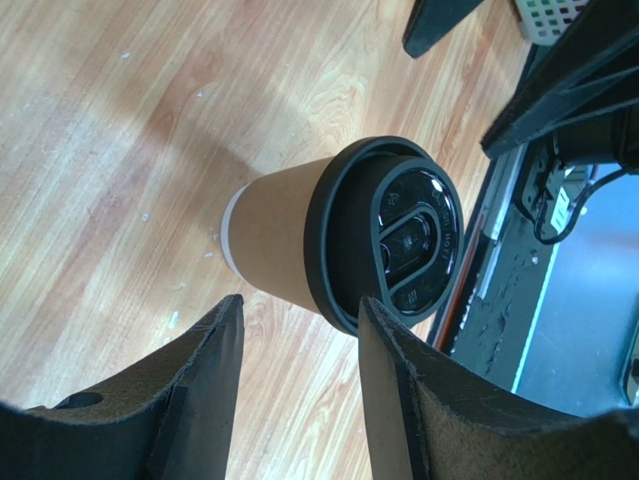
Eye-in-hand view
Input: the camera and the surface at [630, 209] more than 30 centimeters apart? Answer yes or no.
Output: Yes
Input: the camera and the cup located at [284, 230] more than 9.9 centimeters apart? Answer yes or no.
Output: Yes
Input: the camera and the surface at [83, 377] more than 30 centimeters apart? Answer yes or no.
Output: No
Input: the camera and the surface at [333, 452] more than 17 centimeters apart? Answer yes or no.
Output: Yes
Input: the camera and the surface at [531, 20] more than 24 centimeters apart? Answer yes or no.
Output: Yes
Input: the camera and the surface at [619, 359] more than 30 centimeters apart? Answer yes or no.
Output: Yes
